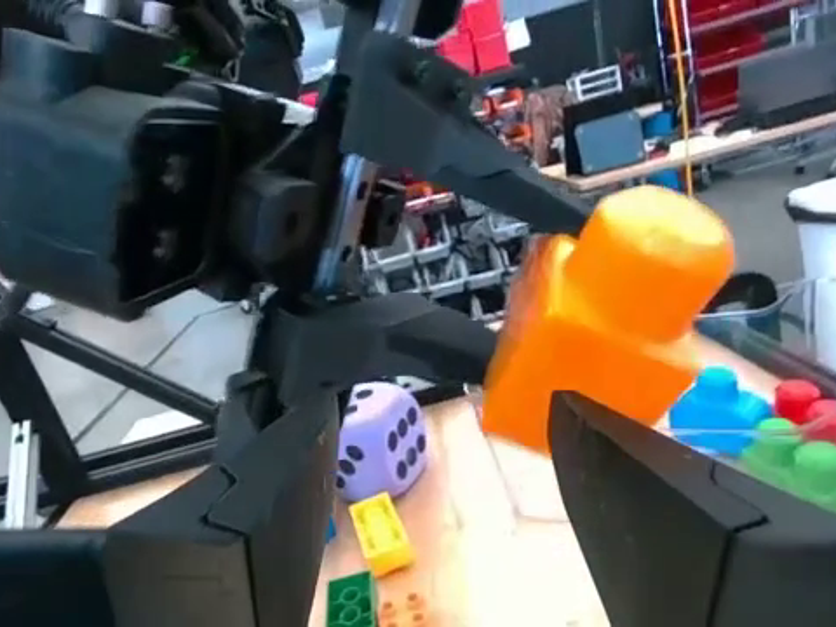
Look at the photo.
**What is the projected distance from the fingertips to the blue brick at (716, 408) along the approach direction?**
26 cm

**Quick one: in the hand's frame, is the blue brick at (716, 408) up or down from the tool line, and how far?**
down: 15 cm

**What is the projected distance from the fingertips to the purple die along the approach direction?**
30 cm

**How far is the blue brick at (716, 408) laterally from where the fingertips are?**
right: 23 cm

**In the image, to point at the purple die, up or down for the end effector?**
down

